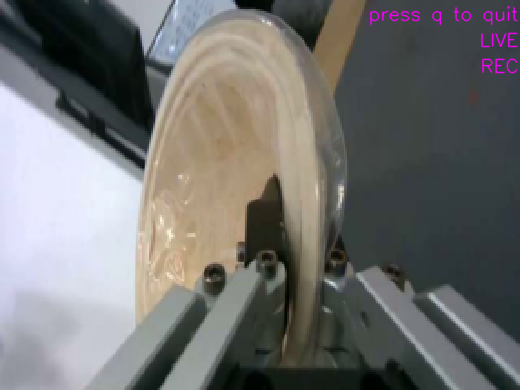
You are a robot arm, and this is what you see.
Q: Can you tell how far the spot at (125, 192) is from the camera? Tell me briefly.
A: Estimated at 0.599 metres.
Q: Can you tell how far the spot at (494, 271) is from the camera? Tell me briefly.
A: Maybe 0.148 metres.
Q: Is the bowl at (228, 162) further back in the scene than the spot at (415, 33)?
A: No.
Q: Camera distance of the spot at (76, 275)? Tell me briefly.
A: Somewhere near 0.571 metres.
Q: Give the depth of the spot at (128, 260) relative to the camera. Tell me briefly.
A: About 0.600 metres.
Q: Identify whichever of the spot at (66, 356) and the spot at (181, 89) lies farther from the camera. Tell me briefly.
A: The spot at (66, 356), I'd say.
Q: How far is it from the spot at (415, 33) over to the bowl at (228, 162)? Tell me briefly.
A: The distance is about 0.277 metres.
